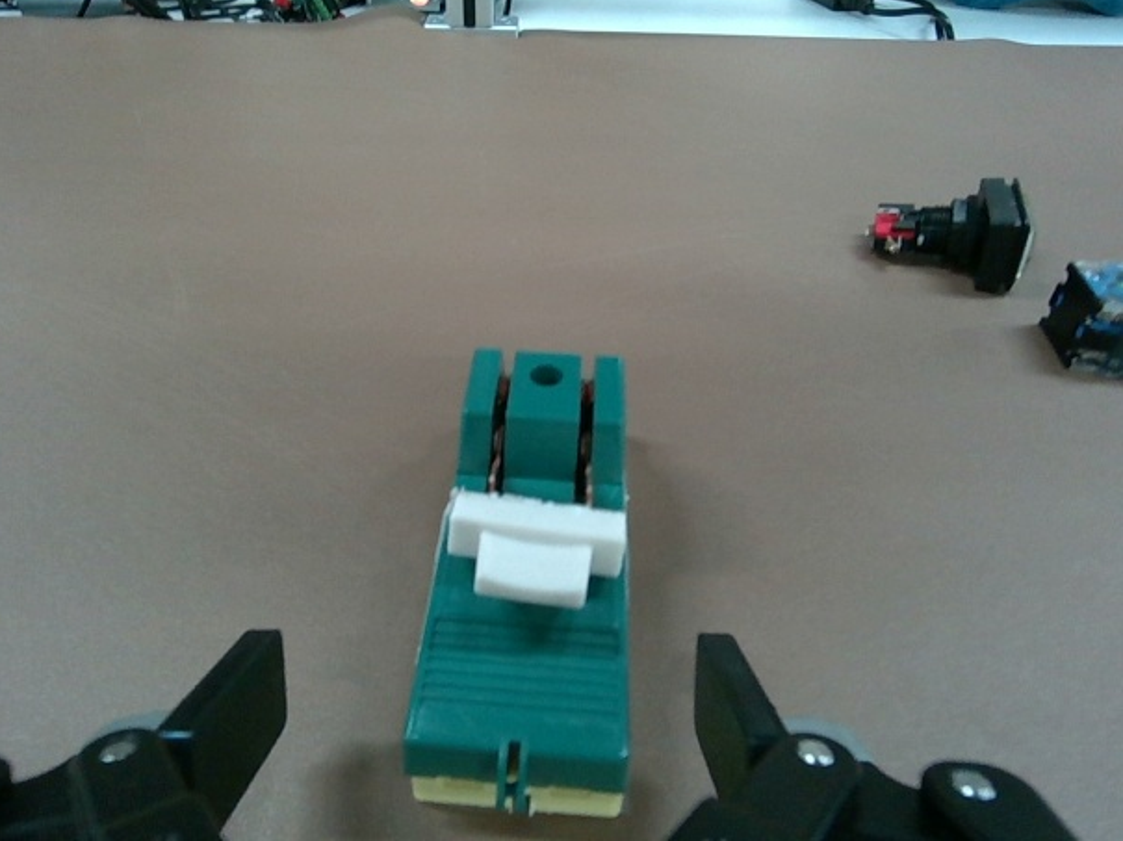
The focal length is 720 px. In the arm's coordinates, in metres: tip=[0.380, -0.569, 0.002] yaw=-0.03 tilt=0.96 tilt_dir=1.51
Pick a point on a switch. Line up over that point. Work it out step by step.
Switch: at (529, 593)
Where the gripper would land: (489, 675)
Offset right in the picture ≈ 0.009 m
Offset up in the picture ≈ 0.000 m
Picture right, in the arm's axes = (cos(yaw), sin(yaw)) = (cos(-0.03), sin(-0.03)) = (1.000, -0.030)
Picture up, in the arm's axes = (-sin(yaw), cos(yaw)) = (0.030, 1.000)
Move = offset right * picture right + offset up * picture up = 0.009 * (1.000, -0.030) + 0.000 * (0.030, 1.000) = (0.009, 0.000) m
New position = tip + move = (0.380, -0.569) + (0.009, 0.000) = (0.389, -0.569) m
Length of the move = sqrt(0.009^2 + 0.000^2) = 0.009 m
Lined up already (within 0.02 m)? 0.009 < 0.02, so yes
